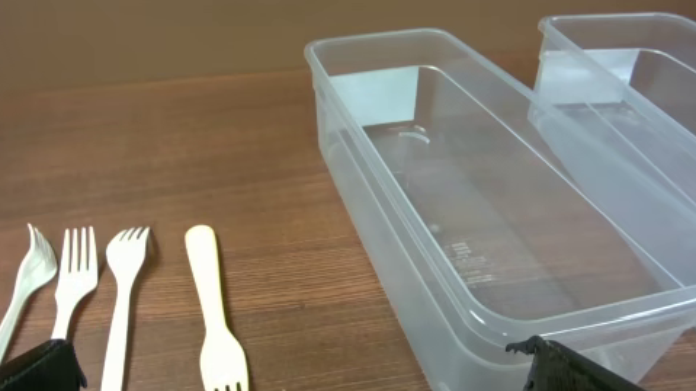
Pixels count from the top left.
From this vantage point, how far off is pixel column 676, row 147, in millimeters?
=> That's 308 millimeters.
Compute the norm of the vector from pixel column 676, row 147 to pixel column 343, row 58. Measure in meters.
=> Straight line: 0.249 meters.
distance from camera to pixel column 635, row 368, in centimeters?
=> Approximately 24.2 centimeters.
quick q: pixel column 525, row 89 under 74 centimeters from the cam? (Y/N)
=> Y
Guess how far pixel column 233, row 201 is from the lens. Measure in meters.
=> I'd say 0.387 meters.
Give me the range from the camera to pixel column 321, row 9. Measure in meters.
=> Maybe 0.563 meters.
